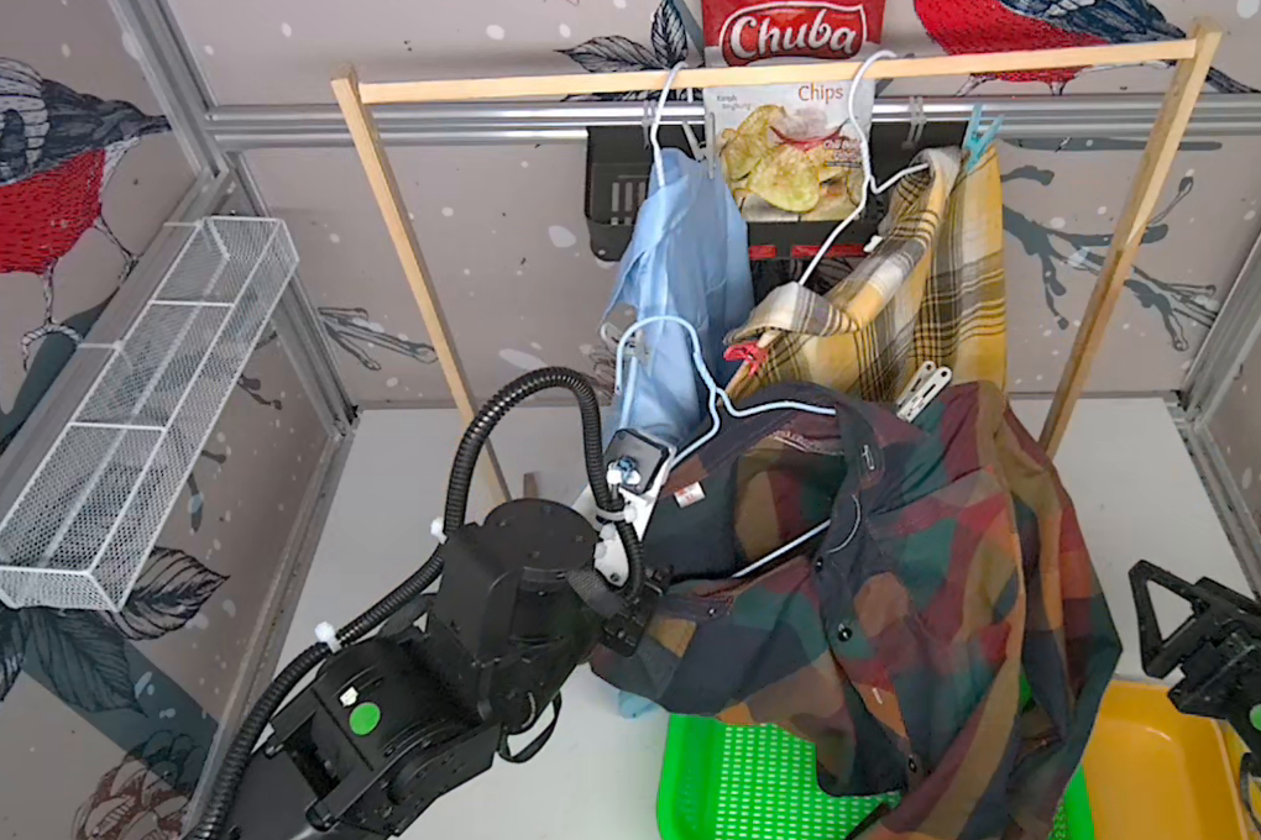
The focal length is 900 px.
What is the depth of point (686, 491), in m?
0.651
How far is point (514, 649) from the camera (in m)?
0.455
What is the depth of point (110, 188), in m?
0.841
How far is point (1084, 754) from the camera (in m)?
0.811
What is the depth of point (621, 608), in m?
0.565
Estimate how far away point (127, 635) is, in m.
0.854
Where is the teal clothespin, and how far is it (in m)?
(979, 138), 0.790 m
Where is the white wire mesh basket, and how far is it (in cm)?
(85, 528), 71.2 cm
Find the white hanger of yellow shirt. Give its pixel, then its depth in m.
(912, 171), 0.732 m
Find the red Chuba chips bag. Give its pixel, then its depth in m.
(788, 152), 0.876 m
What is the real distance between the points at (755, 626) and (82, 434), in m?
0.570
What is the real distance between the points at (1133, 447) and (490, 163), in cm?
90.2
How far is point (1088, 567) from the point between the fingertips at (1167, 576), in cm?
13.8
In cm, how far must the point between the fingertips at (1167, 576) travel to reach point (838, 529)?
23.3
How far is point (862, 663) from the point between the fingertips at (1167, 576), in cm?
24.1
